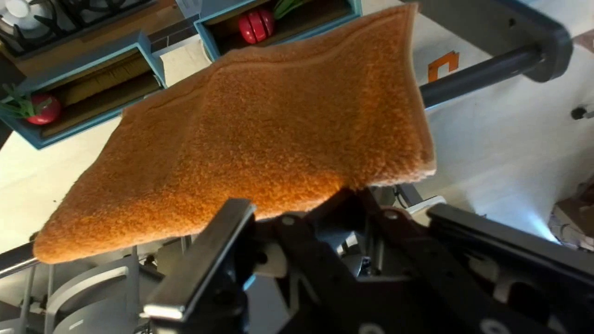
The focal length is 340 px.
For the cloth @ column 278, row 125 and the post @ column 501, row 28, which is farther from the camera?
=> Looks like the post.
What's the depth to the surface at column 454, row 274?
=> 88mm or so.
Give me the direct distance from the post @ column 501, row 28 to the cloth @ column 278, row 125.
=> Around 272mm.
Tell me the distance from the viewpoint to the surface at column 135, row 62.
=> 583mm or so.
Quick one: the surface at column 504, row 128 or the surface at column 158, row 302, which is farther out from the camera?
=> That's the surface at column 504, row 128.
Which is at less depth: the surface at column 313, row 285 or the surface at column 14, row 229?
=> Pretty sure it's the surface at column 313, row 285.
